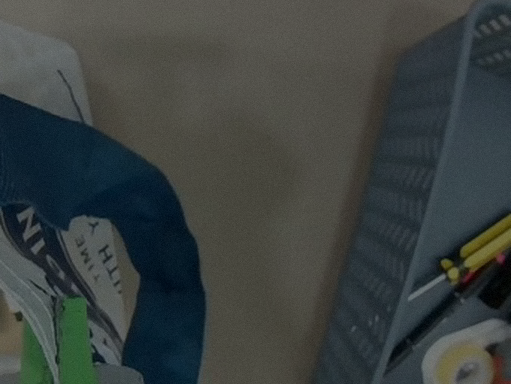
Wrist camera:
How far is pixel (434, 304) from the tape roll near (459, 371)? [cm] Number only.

5.2

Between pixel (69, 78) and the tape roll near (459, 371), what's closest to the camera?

pixel (69, 78)

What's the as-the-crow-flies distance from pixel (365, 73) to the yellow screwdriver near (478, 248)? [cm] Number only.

13.2

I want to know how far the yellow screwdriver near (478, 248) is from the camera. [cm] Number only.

32.8

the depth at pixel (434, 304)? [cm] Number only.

33.2

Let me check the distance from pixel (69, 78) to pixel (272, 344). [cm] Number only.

19.0

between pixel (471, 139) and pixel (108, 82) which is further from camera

pixel (471, 139)

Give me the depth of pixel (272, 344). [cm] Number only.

31.3

